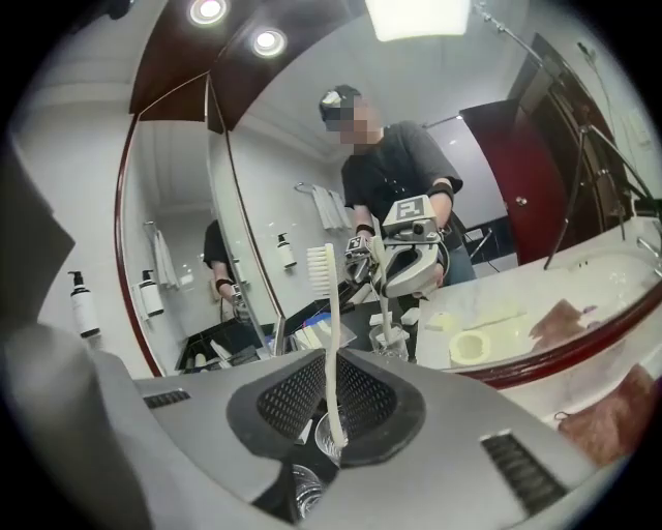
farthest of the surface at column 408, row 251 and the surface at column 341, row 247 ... the surface at column 341, row 247
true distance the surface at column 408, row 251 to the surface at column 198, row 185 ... 72.6 inches
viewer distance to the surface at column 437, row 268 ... 8.0 inches
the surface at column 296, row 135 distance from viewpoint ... 41.8 inches
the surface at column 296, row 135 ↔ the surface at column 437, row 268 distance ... 58.6 inches
